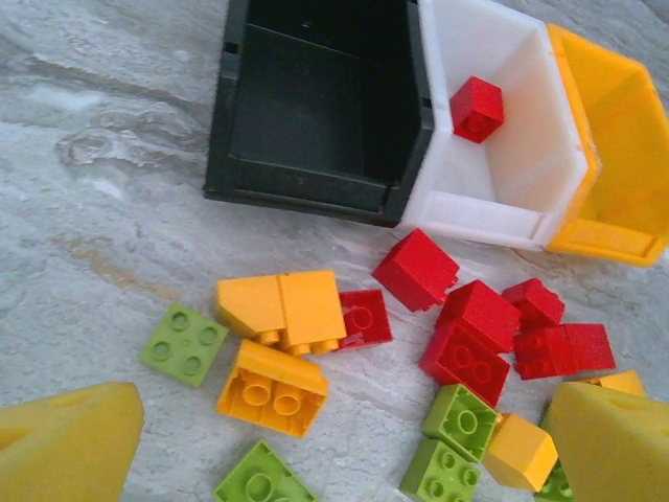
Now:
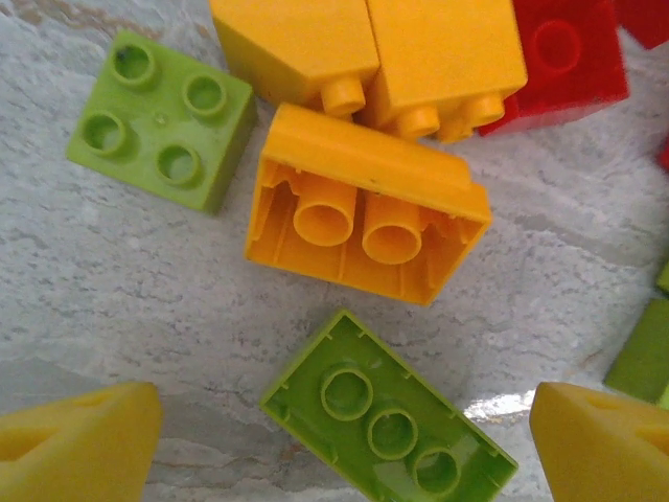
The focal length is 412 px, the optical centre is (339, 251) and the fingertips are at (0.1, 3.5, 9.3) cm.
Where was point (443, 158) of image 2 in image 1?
[310, 366]
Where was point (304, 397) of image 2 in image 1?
[235, 491]
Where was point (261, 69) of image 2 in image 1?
[235, 324]
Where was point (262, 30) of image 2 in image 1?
[239, 312]
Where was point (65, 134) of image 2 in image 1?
[125, 342]
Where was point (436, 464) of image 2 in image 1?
out of view
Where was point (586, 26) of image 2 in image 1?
[374, 309]
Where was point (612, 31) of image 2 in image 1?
[384, 312]
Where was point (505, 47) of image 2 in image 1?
[337, 321]
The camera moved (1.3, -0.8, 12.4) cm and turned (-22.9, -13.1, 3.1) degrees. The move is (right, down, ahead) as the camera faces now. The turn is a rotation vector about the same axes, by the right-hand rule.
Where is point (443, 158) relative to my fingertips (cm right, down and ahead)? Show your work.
Same point in image 1: (310, 366)
Lens distortion: small
Without the rotation = (310, 366) rotated by (22.9, 13.1, -3.1) degrees = (407, 197)
Shift in y = 197 − 158 = 39 px
Pixels from centre = 197 − 251 = -54 px
Depth = (focal length × move down − pixels from centre × move ahead) ÷ shift = (412 × (-0.8) − (-54) × 12.4) ÷ 39 = (-329.6 − (-669.6)) ÷ 39 = 340 ÷ 39 = 8.7 cm
Right of the camera = (x − centre x) × depth ÷ focal length = (443 − 339) × 8.7 ÷ 412 = 2.2 cm
Down from the camera = (y − centre y) × depth ÷ focal length = (158 − 251) × 8.7 ÷ 412 = -2.0 cm
From the fingertips = (right, down, depth) − fingertips = (2.2, -2.0, 8.7) − (0.1, 3.5, 9.3) = (2.1, -5.5, -0.6) cm
Between the fingers? no
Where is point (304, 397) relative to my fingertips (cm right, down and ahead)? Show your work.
Same point in image 1: (235, 491)
Lens distortion: small
Without the rotation = (235, 491) rotated by (22.9, 13.1, -3.1) degrees = (346, 302)
Shift in y = 302 − 397 = -95 px
Pixels from centre = 302 − 251 = 51 px
Depth = (focal length × move down − pixels from centre × move ahead) ÷ shift = (412 × (-0.8) − 51 × 12.4) ÷ (-95) = (-329.6 − 632.4) ÷ (-95) = -962 ÷ (-95) = 10.1 cm
Right of the camera = (x − centre x) × depth ÷ focal length = (304 − 339) × 10.1 ÷ 412 = -0.9 cm
Down from the camera = (y − centre y) × depth ÷ focal length = (397 − 251) × 10.1 ÷ 412 = 3.6 cm
From the fingertips = (right, down, depth) − fingertips = (-0.9, 3.6, 10.1) − (0.1, 3.5, 9.3) = (-1.0, 0.1, 0.8) cm
Between the fingers? maybe
